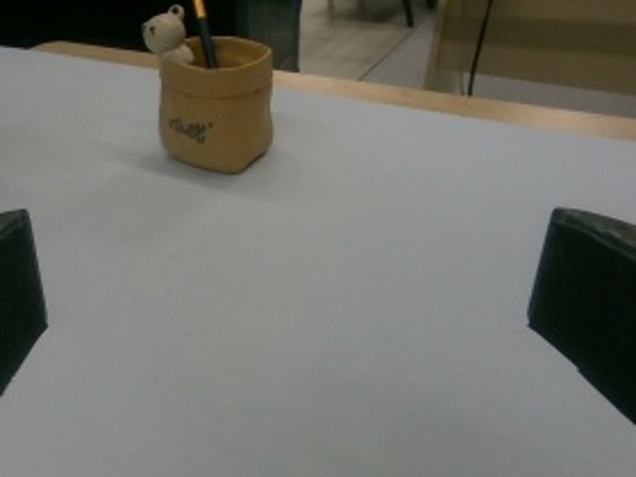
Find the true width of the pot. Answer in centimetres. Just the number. 7.7
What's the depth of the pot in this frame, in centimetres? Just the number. 32.8
